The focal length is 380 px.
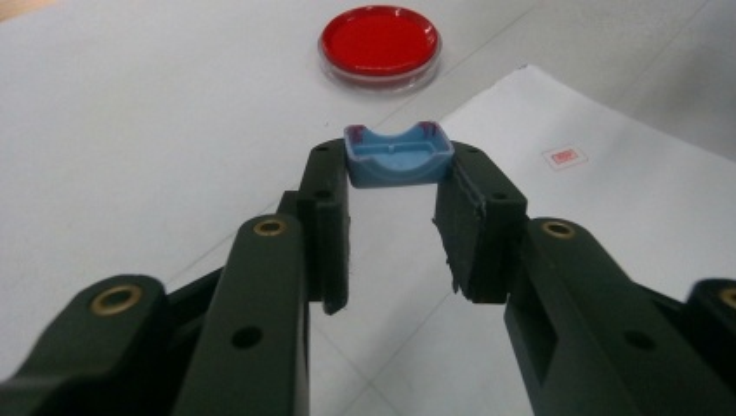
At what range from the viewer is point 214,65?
25.2cm

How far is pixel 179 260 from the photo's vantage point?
16.8 centimetres

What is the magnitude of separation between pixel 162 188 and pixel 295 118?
0.266 ft

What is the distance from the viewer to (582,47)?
9.93 inches

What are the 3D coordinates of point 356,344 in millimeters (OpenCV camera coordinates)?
(-4, 53, 145)

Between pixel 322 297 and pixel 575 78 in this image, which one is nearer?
pixel 322 297

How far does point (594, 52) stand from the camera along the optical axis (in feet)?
0.816

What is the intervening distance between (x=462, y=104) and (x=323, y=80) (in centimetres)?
8.8

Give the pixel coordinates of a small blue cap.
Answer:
(396, 155)

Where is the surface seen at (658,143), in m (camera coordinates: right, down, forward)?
(0.158, -0.035, 0.201)

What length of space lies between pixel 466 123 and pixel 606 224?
0.087 meters

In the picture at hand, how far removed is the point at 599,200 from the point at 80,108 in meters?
0.298

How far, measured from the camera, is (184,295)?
71 mm

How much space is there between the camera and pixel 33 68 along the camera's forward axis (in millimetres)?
253

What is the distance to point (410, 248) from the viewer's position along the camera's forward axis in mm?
169

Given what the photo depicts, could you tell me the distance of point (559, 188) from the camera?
0.186 meters

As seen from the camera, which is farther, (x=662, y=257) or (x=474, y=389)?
(x=662, y=257)

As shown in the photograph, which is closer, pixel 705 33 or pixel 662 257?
pixel 662 257
